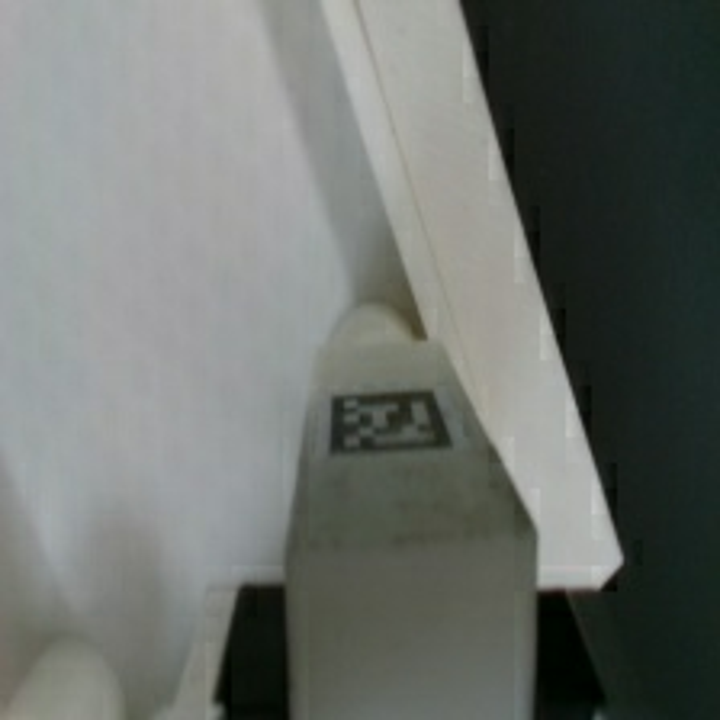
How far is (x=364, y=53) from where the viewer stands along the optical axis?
12.0 cm

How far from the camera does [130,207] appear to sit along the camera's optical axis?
5.86 inches

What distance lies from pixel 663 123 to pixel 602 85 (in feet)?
0.063

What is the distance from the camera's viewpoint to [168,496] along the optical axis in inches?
6.26

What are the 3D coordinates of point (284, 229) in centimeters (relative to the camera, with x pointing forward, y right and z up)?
(14.9, -2.4, 2.1)

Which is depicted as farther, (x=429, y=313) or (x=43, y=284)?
(x=43, y=284)

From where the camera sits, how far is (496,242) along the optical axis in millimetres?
124

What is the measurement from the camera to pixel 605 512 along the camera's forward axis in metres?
0.133

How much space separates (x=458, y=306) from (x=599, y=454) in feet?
0.207

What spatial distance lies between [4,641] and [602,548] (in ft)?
0.603

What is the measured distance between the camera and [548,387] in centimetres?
12.8

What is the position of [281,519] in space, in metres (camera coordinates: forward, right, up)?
(0.159, -0.026, -0.029)

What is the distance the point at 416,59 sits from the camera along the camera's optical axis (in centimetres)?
12.0

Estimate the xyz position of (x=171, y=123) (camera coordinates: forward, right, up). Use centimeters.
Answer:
(14.6, -5.5, 3.7)

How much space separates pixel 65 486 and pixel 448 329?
0.121 metres

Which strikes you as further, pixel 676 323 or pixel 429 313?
pixel 676 323

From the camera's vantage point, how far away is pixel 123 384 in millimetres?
155

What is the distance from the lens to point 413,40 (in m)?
0.119

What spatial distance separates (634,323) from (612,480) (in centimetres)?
2.8

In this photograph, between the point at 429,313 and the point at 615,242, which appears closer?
the point at 429,313

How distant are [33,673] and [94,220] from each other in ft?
0.272
